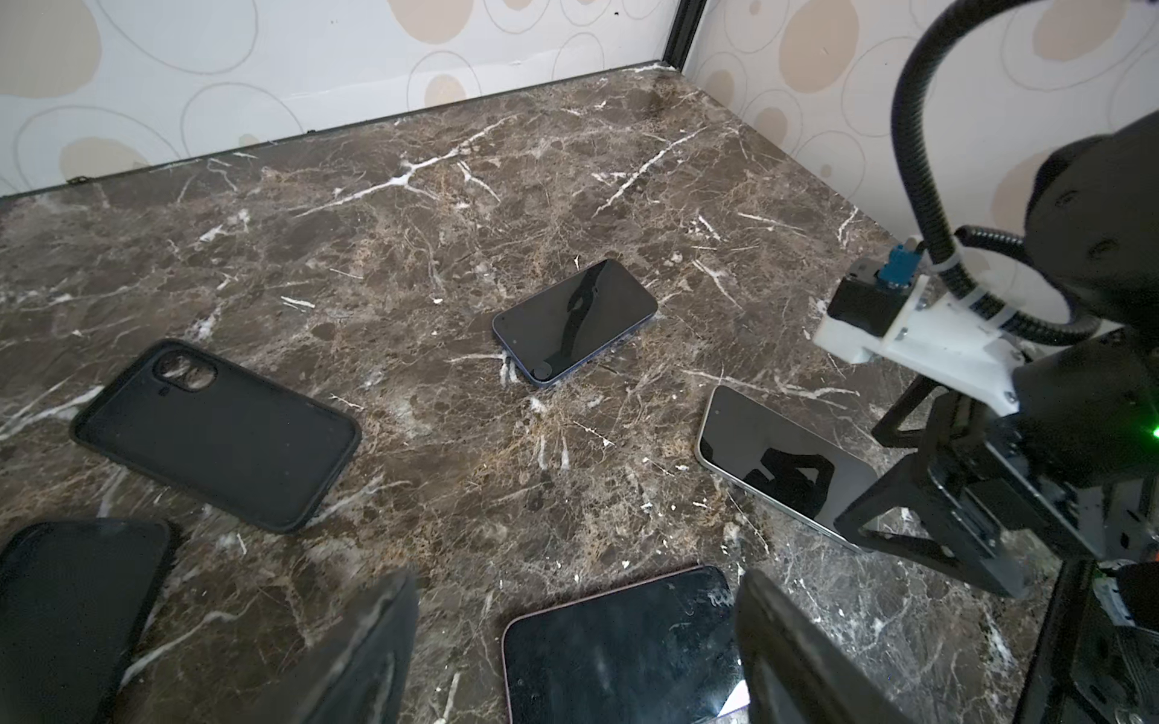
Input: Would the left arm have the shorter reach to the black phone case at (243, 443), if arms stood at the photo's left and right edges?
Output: yes
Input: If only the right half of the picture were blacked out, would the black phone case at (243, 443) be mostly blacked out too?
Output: no
